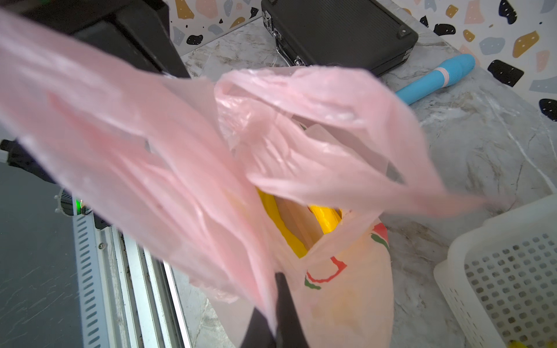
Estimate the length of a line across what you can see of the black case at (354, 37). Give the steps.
Real size: about 28.6 cm
Edge pixels: (274, 37), (417, 37)
Size in the image = 417 - 274 = 143 px
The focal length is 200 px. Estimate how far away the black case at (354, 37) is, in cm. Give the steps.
Distance from the camera = focal length * real size / size in the image = 200 * 28.6 / 143 = 40.0 cm
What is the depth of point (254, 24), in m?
0.529
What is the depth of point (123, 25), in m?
0.095
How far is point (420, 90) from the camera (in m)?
0.362
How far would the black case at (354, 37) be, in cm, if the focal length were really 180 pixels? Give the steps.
Distance from the camera = focal length * real size / size in the image = 180 * 28.6 / 143 = 36.0 cm
